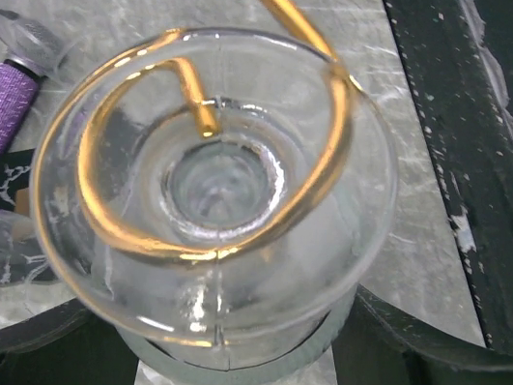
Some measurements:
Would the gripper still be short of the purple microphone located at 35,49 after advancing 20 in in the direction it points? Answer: Nope.
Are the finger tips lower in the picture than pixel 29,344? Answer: Nope.
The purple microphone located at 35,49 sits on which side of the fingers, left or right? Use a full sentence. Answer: From the hand's current position, the purple microphone located at 35,49 is to the left.
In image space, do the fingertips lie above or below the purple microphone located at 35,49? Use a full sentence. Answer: In the frame, the fingertips are below the purple microphone located at 35,49.
